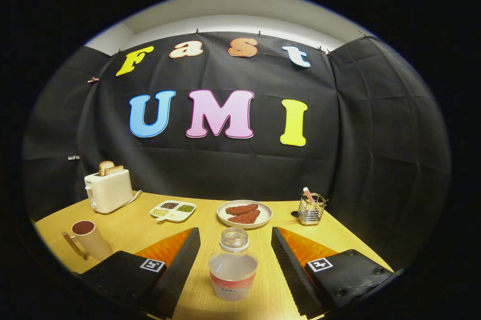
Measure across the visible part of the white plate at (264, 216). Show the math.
True size: about 19.1 cm
Opposite edges: (217, 214), (272, 214)
Size in pixels = 272 - 217 = 55 px
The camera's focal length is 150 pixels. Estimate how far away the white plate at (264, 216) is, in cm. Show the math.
Depth = focal length * true size / size in pixels = 150 * 19.1 / 55 = 52.1 cm
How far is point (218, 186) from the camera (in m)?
0.754
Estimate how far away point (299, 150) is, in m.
0.746
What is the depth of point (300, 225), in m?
0.430
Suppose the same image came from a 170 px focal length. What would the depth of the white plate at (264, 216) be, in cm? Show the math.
Depth = focal length * true size / size in pixels = 170 * 19.1 / 55 = 59.0 cm
